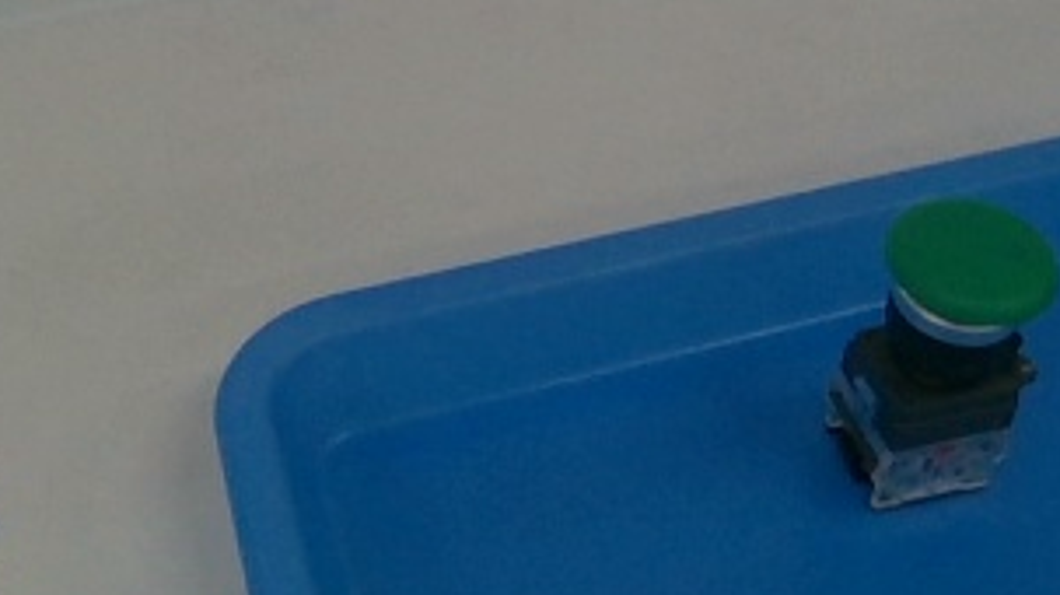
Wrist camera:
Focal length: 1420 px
The green button @ x=970, y=260 is approximately 1.5in in width.
